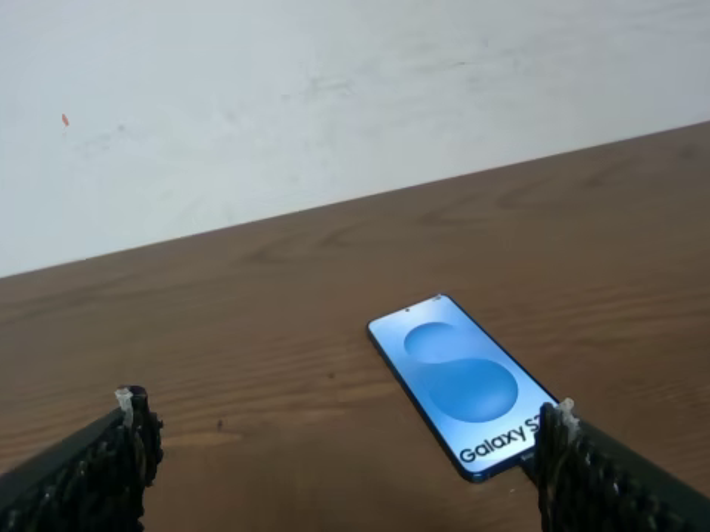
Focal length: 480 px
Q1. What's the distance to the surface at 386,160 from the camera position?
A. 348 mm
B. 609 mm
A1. B.

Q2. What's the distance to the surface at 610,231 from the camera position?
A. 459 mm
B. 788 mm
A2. A.

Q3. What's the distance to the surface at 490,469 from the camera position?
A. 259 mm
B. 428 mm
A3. A.

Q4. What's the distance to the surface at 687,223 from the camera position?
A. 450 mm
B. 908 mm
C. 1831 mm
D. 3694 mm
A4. A.

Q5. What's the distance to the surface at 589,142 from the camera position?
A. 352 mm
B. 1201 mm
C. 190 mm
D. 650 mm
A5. D.

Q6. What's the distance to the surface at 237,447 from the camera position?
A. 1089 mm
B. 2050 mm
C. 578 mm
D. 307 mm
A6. D.

